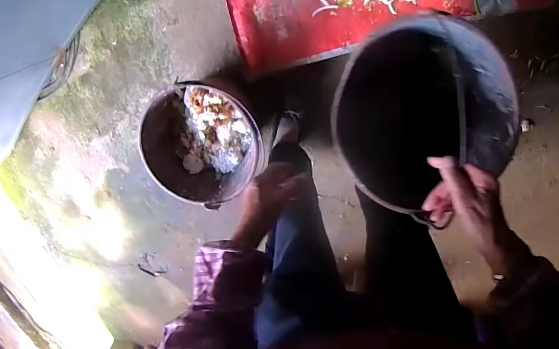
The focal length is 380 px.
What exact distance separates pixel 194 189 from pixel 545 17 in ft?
3.74

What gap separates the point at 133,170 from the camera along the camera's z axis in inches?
47.70

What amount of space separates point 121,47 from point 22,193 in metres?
0.80

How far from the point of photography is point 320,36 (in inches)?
36.40

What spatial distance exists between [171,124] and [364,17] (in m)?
0.59

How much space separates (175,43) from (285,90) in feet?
1.16

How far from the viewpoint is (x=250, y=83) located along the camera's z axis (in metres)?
1.00

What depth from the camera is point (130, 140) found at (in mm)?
1160

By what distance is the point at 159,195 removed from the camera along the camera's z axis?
1.26 m

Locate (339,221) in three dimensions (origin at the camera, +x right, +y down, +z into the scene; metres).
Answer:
(0.197, 0.158, 1.231)

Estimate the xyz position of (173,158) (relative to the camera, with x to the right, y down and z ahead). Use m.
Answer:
(-0.300, -0.041, 1.023)

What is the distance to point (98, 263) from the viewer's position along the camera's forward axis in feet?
4.61

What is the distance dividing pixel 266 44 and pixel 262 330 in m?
0.70

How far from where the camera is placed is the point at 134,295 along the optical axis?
147.7 cm

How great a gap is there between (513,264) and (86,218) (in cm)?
141.0

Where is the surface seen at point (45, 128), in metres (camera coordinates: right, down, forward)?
(-0.846, -0.135, 1.138)

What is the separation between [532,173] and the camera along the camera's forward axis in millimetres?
1046

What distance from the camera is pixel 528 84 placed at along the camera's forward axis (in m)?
0.93
